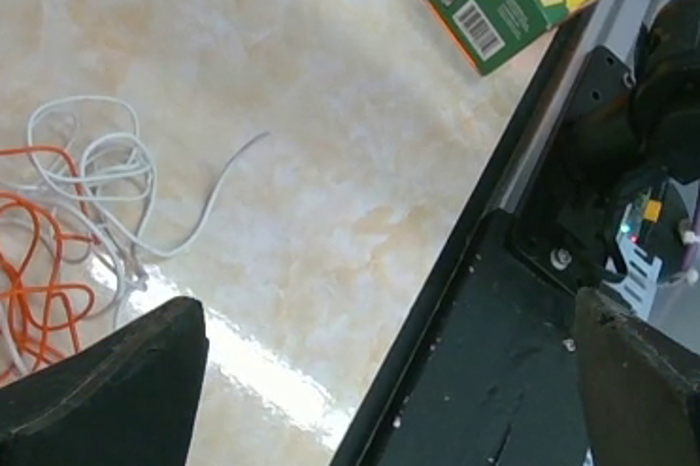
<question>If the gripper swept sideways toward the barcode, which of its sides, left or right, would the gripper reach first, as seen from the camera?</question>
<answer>left</answer>
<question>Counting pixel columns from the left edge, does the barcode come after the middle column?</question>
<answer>yes</answer>
